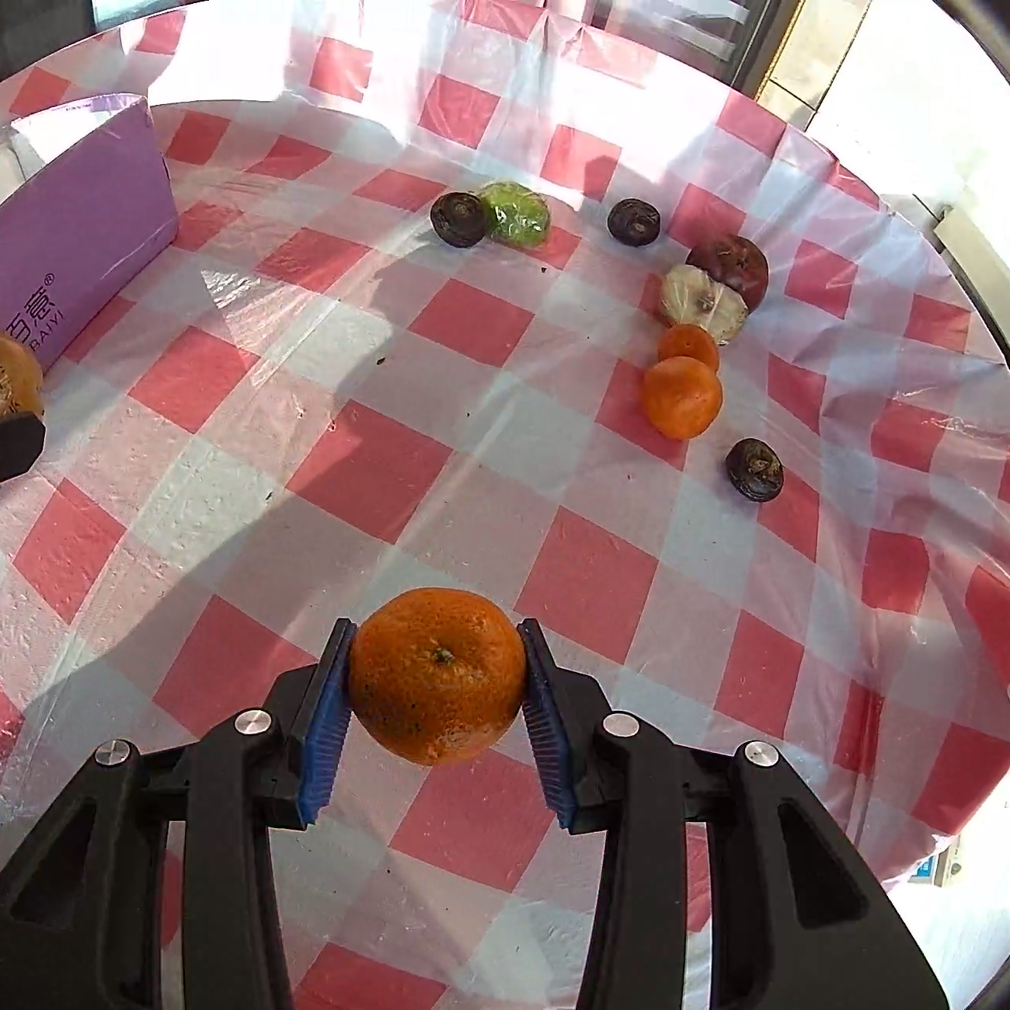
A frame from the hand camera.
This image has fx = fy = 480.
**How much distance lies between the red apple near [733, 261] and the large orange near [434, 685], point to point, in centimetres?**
Roughly 34.0cm

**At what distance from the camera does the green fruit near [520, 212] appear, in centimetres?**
Roughly 27.3cm

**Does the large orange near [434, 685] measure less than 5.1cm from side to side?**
Yes

